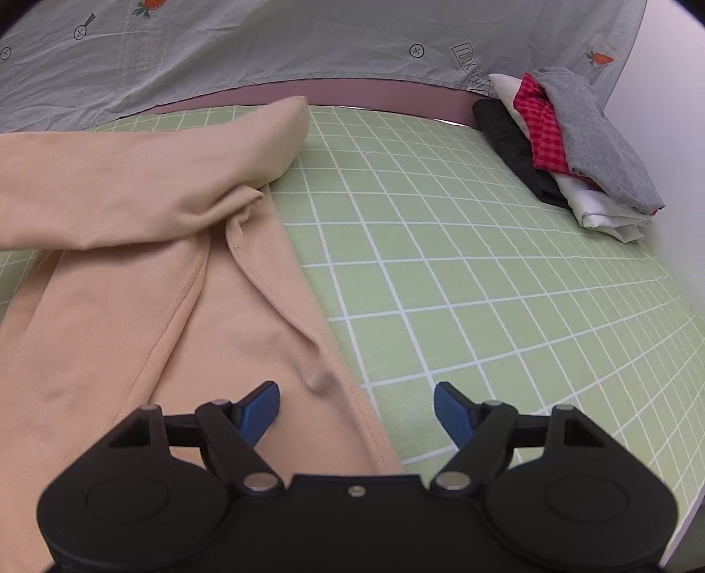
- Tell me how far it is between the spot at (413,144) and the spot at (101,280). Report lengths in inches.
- roughly 16.2 inches
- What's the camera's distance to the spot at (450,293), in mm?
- roughly 239 millimetres
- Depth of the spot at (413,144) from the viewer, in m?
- roughly 0.417 metres
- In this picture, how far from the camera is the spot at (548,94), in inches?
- roughly 14.8 inches
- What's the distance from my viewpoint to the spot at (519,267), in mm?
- roughly 283 millimetres
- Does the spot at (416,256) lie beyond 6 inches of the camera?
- yes
